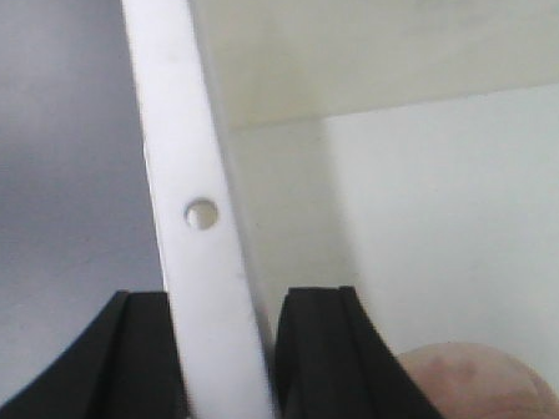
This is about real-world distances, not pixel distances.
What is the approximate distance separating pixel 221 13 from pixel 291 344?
0.195 meters

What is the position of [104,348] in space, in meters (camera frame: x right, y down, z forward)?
(-0.026, 0.021, 0.092)

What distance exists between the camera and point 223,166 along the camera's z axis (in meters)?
0.113

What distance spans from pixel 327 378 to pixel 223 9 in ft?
0.666

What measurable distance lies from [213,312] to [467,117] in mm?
318

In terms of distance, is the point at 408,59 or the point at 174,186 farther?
the point at 408,59

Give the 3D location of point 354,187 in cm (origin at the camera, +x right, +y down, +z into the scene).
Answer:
(4.4, -1.3, 36.3)

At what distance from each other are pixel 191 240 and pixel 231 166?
0.65 inches

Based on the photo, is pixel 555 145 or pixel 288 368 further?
pixel 555 145

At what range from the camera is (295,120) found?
14.26 inches

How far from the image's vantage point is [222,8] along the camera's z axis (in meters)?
0.256

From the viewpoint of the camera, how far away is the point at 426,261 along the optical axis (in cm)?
34.8

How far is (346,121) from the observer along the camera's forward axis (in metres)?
0.370

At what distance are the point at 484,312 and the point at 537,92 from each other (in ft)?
0.485

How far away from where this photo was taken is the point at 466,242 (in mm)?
355

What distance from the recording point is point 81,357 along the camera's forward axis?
90 mm

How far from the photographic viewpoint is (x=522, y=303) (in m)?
0.346

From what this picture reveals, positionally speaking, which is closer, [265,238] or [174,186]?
[174,186]

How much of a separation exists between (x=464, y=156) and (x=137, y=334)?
31.0 cm

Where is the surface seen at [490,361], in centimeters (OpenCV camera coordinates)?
(9.5, 6.8, 29.2)

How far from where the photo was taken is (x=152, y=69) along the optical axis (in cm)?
11.2
